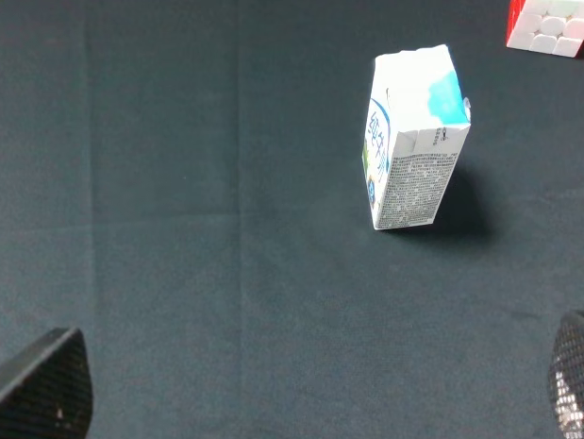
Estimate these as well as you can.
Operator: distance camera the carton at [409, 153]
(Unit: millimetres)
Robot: Measured from the camera, the carton at [409, 153] is 331 mm away.
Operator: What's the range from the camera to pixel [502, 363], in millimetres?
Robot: The picture puts pixel [502, 363] at a depth of 353 mm.
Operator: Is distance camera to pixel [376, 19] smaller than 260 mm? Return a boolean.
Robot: False
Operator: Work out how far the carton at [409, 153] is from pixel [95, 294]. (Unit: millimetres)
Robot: Going straight from the carton at [409, 153] to pixel [95, 294] covers 225 mm.
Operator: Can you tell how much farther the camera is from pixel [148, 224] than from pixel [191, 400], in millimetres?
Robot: The distance from the camera to pixel [148, 224] exceeds that to pixel [191, 400] by 63 mm.
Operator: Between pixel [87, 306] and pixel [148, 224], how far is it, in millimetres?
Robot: The real-world distance between pixel [148, 224] and pixel [87, 306] is approximately 70 mm.
